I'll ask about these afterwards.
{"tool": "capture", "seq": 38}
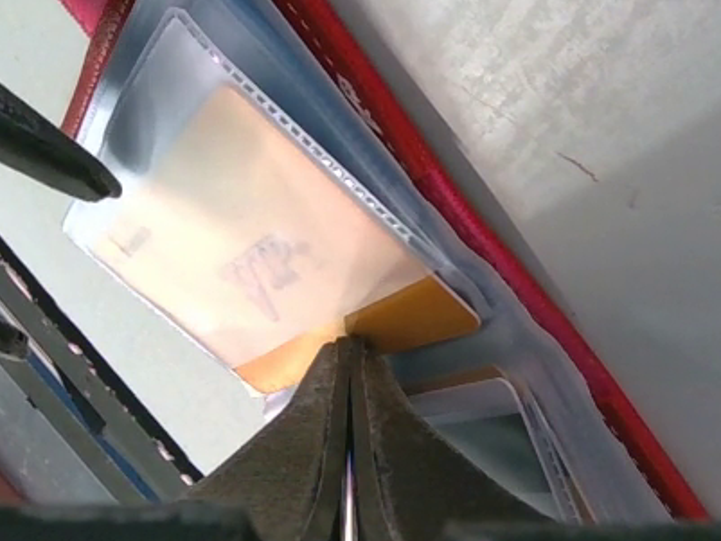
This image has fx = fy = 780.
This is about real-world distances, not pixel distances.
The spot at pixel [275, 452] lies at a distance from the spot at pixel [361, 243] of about 4 cm.
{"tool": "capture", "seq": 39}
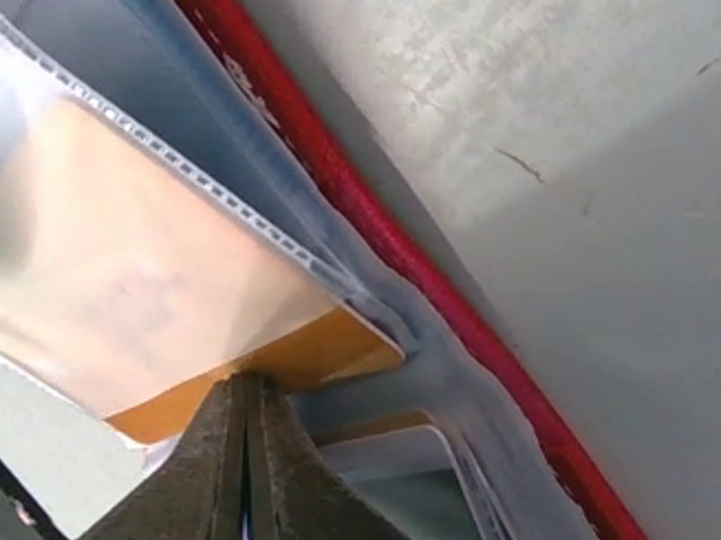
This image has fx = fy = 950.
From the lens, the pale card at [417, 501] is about 13 cm away.
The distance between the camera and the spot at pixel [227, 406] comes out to 13 cm.
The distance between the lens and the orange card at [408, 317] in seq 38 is 13 cm.
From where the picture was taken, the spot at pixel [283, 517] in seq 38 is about 7 cm away.
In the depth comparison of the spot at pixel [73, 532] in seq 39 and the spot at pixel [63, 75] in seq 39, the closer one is the spot at pixel [63, 75] in seq 39.
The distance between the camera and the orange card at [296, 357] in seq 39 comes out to 13 cm.
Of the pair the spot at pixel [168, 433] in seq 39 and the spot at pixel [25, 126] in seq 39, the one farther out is the spot at pixel [168, 433] in seq 39.
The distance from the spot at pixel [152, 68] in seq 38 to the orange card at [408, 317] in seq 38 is 6 cm.
